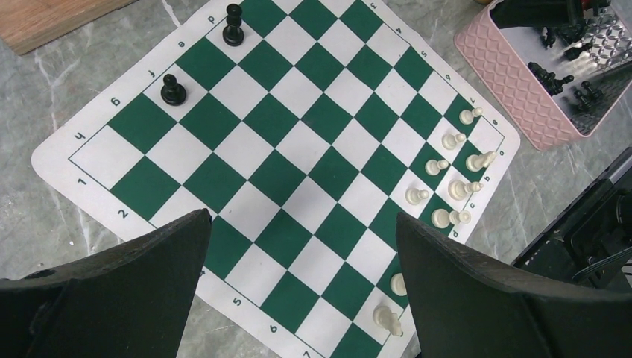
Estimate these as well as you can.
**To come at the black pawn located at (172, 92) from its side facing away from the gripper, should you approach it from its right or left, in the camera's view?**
left

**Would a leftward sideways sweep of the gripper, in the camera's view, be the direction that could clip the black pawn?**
yes

